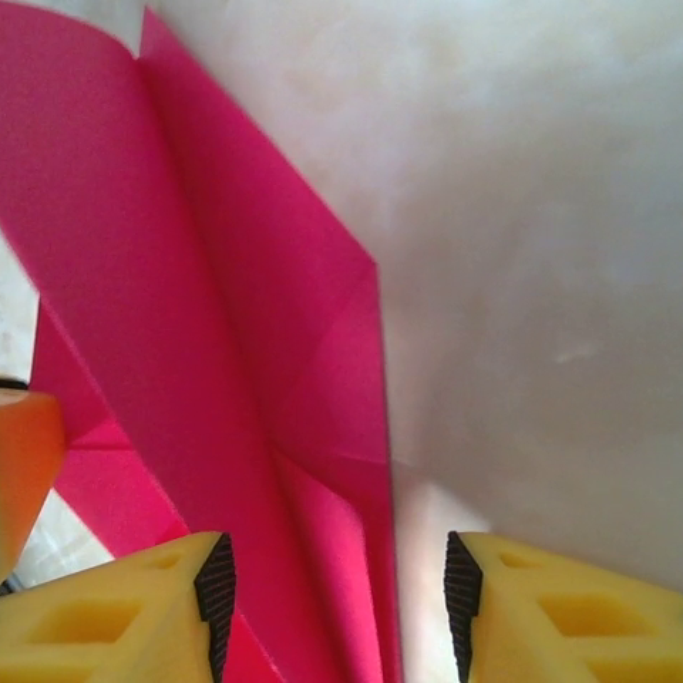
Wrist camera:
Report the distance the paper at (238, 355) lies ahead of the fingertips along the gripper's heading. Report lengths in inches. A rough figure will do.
2
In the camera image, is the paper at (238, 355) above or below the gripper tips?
Above.
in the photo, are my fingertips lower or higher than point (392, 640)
Higher.
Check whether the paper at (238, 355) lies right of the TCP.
No.
